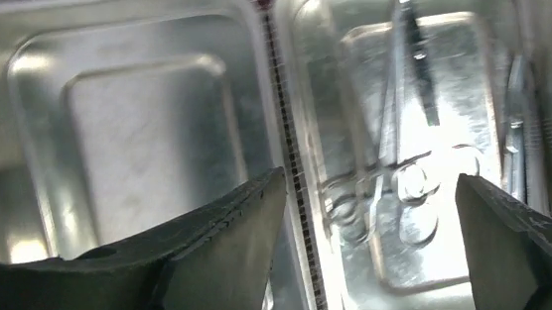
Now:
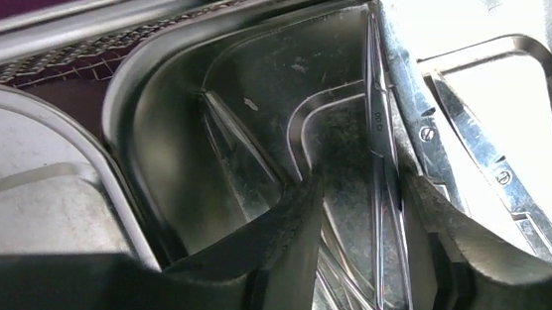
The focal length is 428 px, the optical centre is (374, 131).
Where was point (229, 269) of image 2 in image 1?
on the gripper
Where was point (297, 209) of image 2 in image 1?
on the gripper
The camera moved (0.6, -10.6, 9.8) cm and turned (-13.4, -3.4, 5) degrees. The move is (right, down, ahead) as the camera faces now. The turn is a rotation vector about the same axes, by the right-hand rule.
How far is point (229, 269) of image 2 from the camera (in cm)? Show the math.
In image 1: it moves with the camera, so can't triangulate
Depth ≈ 6.8 cm
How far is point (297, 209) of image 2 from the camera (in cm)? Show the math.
In image 1: it moves with the camera, so can't triangulate
Depth ≈ 10.5 cm
